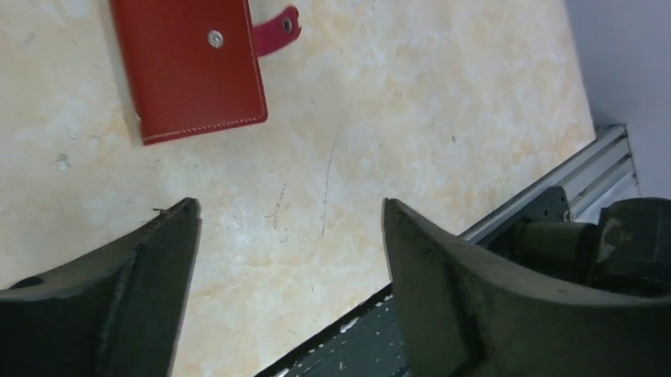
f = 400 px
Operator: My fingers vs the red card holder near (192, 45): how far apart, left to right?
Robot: left: 55 millimetres
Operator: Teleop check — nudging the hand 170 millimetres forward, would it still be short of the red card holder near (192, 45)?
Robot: no
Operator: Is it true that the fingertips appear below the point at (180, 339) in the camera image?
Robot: no
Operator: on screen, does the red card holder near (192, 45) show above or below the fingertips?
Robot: above
